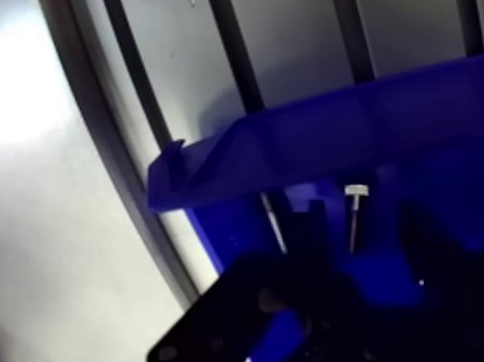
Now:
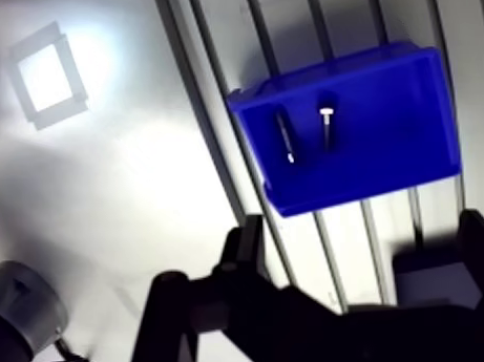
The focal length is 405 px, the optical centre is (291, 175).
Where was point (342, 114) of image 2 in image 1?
[386, 191]
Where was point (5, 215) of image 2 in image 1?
out of view
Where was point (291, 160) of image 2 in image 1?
hidden
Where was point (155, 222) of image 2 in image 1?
[90, 322]
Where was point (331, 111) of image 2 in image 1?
[364, 190]
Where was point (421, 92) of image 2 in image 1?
out of view
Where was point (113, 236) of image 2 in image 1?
[44, 326]
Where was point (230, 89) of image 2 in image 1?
[174, 138]
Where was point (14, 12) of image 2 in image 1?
out of view
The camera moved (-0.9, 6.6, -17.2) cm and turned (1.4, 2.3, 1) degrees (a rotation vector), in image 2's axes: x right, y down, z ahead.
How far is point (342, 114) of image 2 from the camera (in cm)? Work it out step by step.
In image 1: (386, 191)
Lens distortion: small
With the camera's turn undone = (386, 191) rotated by (-1.4, -2.3, -1) degrees = (369, 199)
Parallax in y = 199 - 114 = 85 px
Pixels from centre = 199 - 175 = 24 px
Depth = (focal length * move down - pixels from centre * move ahead) / parallax = (405 * 6.6 - 24 * (-17.2)) / 85 = (2673 - (-412.8)) / 85 = 3085.8 / 85 = 36.3 cm
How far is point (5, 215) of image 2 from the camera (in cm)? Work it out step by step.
In image 1: out of view, so can't triangulate
Depth by eye ≈ 44.1 cm
